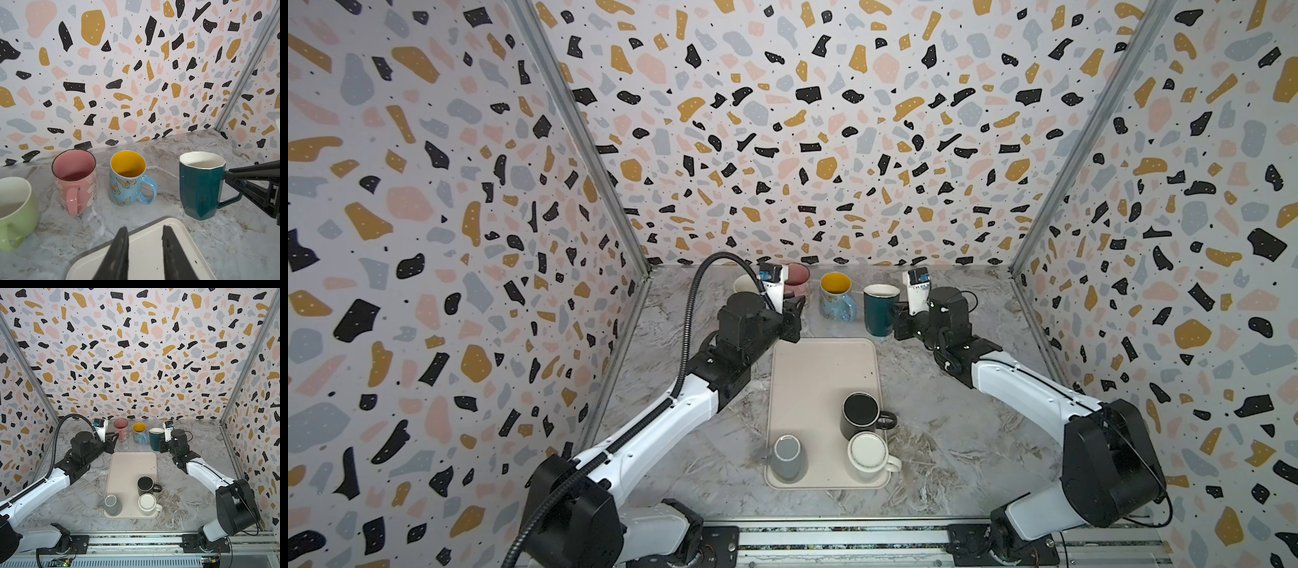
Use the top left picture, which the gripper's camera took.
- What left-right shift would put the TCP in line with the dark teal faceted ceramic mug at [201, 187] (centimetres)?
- right by 10 cm
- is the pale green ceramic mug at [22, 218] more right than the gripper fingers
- no
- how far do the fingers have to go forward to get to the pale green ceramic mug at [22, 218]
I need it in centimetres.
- 14 cm
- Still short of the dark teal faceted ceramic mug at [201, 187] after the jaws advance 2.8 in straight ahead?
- yes
